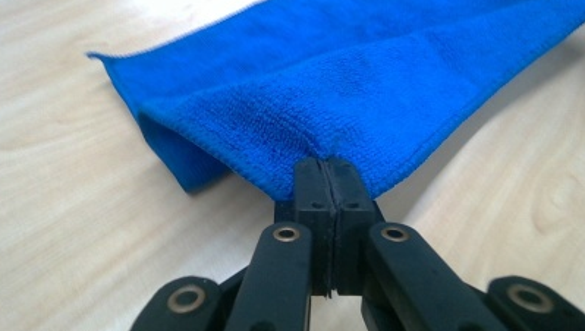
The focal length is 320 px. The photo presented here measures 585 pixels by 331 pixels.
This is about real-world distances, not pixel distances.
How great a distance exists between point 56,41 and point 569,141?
348 millimetres

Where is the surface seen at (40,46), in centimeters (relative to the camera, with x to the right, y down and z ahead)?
(-18.2, -8.6, 22.4)

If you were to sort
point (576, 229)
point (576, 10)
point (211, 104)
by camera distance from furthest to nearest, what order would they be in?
1. point (576, 10)
2. point (576, 229)
3. point (211, 104)

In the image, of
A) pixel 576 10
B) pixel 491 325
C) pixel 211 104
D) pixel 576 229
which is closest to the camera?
pixel 491 325

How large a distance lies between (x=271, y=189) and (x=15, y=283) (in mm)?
127

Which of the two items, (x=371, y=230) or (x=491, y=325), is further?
(x=371, y=230)

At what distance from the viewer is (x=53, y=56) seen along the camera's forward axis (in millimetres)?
218

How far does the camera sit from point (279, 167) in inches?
4.74

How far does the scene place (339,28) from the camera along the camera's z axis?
235 millimetres

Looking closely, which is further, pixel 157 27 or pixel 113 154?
pixel 157 27

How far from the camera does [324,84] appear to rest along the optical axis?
0.502ft

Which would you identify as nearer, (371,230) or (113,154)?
(371,230)

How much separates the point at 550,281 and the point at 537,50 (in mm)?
145

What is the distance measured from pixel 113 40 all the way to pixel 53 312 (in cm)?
18.5

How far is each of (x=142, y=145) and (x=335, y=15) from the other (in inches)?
6.66

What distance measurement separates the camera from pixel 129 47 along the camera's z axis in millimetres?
225

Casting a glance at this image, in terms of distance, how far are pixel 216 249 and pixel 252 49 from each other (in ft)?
0.459

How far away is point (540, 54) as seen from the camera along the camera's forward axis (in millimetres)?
205

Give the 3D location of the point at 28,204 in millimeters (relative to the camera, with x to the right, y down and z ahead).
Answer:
(-135, 20, 158)

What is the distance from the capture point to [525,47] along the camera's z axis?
0.204 metres

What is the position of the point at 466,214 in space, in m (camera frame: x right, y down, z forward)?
(0.089, 0.025, 0.162)

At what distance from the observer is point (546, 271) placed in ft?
0.485

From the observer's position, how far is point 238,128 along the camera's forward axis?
0.128 metres
